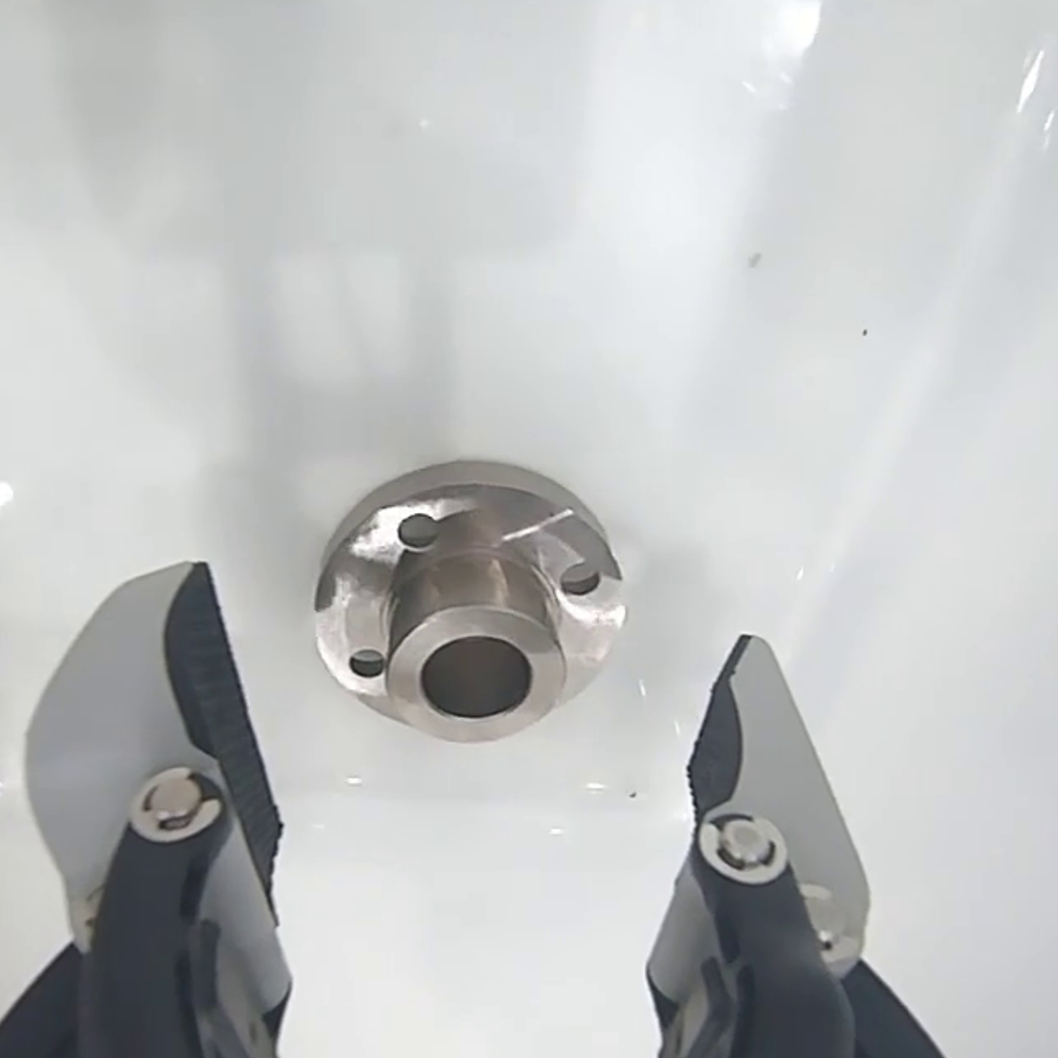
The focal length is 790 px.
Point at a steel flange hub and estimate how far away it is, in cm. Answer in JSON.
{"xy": [469, 607], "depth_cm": 12.5}
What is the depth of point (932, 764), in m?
0.19
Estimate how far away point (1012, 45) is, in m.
0.10
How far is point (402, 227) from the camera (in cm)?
10.9
